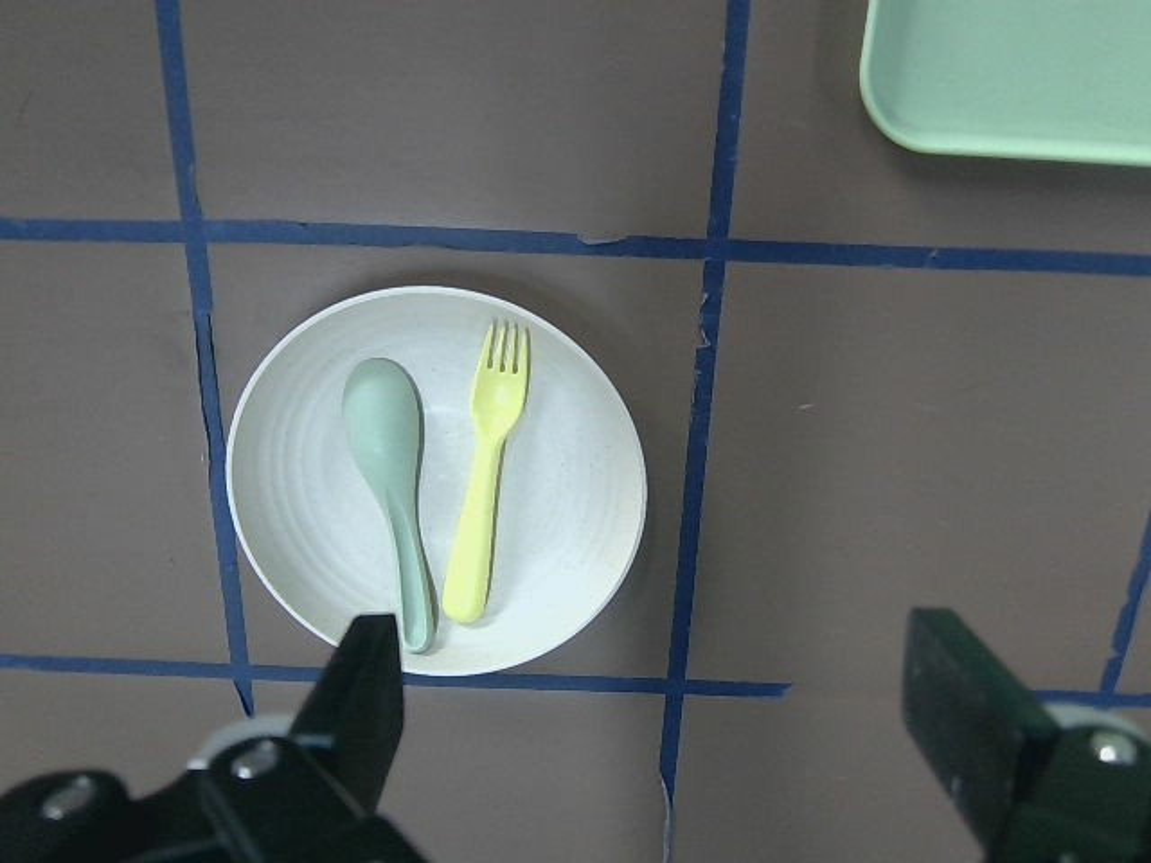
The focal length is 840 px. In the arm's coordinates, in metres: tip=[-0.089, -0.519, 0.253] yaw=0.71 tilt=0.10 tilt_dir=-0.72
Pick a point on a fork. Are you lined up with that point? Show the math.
Fork: at (506, 358)
Spot straight below the gripper: (617, 349)
Offset right in the image ≈ -0.052 m
Offset up in the image ≈ -0.001 m
Image right, in the arm's axes = (cos(yaw), sin(yaw)) = (cos(0.71), sin(0.71)) = (0.758, 0.652)
Image up, in the arm's axes = (-sin(yaw), cos(yaw)) = (-0.652, 0.758)
Move = offset right × image right + offset up × image up = -0.052 × (0.758, 0.652) + (-0.001) × (-0.652, 0.758) = (-0.039, -0.035) m
Goal = tip + move = (-0.089, -0.519) + (-0.039, -0.035) = (-0.128, -0.554) m
Length of the move = √((-0.039)² + (-0.035)²) = 0.052 m
Lined up (within 0.02 m)? 0.052 ≥ 0.02, so no
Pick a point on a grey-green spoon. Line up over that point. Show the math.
Grey-green spoon: at (382, 405)
Spot straight below the gripper: (617, 349)
Offset right in the image ≈ -0.110 m
Offset up in the image ≈ -0.021 m
Image right, in the arm's axes = (cos(yaw), sin(yaw)) = (cos(0.71), sin(0.71)) = (0.758, 0.652)
Image up, in the arm's axes = (-sin(yaw), cos(yaw)) = (-0.652, 0.758)
Move = offset right × image right + offset up × image up = -0.110 × (0.758, 0.652) + (-0.021) × (-0.652, 0.758) = (-0.070, -0.088) m
Goal = tip + move = (-0.089, -0.519) + (-0.070, -0.088) = (-0.159, -0.607) m
Length of the move = √((-0.070)² + (-0.088)²) = 0.112 m
Lined up before moving (within 0.02 m)? 0.112 ≥ 0.02, so no
